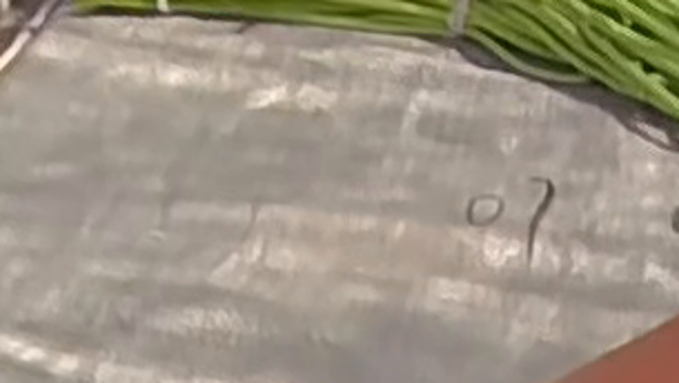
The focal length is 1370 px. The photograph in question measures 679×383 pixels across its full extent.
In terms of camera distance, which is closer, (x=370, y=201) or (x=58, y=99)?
(x=370, y=201)

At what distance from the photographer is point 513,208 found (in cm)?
67.6

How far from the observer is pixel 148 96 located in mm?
749

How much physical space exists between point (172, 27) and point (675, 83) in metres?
0.29

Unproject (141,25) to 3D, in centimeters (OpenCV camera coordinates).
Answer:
(-11.7, -9.8, 81.0)

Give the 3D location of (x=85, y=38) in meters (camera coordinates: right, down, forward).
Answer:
(-0.148, -0.089, 0.798)

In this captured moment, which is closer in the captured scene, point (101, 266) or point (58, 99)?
point (101, 266)

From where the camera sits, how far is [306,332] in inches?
22.96

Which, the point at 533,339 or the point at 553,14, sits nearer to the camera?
the point at 533,339

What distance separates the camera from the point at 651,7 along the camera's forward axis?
2.528 ft

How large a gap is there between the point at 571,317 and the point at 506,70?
221 mm

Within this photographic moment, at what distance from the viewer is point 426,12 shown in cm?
81.7

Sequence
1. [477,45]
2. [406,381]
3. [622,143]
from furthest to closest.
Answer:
[477,45] → [622,143] → [406,381]

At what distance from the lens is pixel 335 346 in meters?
0.57

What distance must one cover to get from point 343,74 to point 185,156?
117mm

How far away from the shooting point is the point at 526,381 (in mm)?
567

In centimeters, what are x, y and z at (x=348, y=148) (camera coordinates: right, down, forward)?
(0.5, -2.3, 71.4)

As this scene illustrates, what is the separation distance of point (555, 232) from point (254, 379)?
17.6 centimetres

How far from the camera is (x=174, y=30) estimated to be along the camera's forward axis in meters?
0.81

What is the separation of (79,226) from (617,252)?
0.832 feet

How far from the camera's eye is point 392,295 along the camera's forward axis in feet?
1.99

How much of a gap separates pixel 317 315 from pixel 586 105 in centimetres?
23.5

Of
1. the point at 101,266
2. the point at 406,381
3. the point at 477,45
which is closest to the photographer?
the point at 406,381
